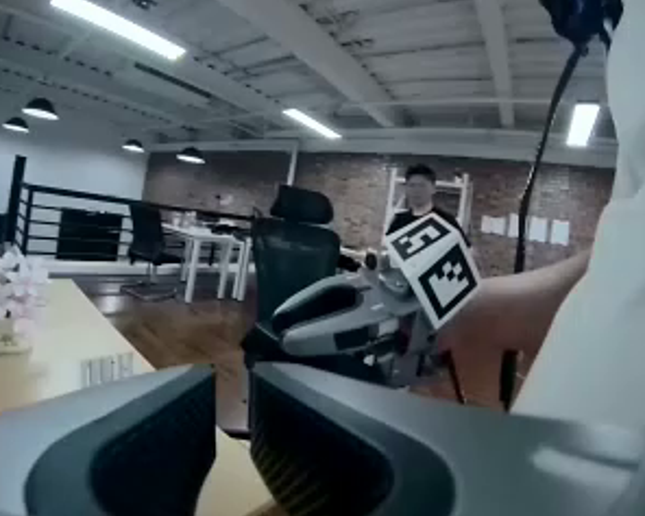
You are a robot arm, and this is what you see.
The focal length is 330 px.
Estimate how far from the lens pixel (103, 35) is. 235.4 cm
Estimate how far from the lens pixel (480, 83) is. 344.4 cm
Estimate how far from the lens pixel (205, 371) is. 10.3 cm
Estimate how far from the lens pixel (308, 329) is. 33.2 cm
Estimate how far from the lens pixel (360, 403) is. 8.5 cm
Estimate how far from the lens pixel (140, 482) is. 7.3 cm
